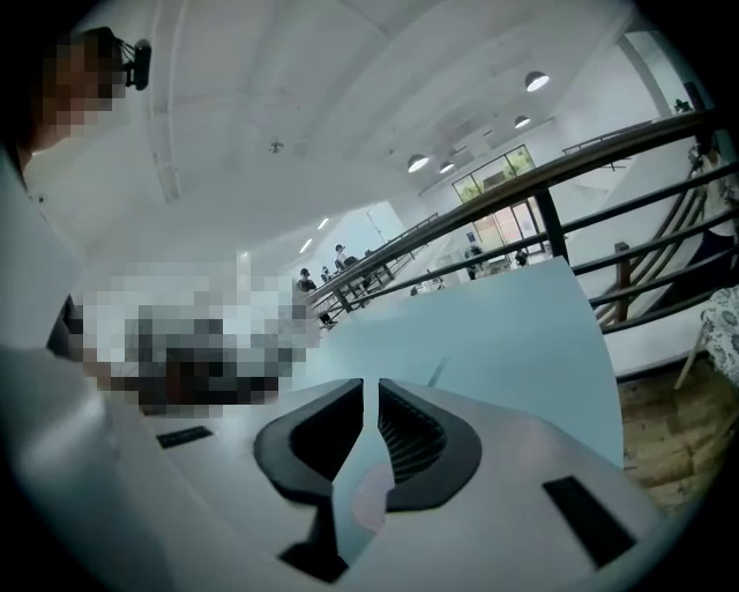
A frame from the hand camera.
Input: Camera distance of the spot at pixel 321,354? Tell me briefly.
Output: Roughly 894mm.
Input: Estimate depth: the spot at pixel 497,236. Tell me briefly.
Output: 6127mm, roughly.
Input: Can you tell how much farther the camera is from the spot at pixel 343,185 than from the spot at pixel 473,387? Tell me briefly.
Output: 3441mm, approximately.
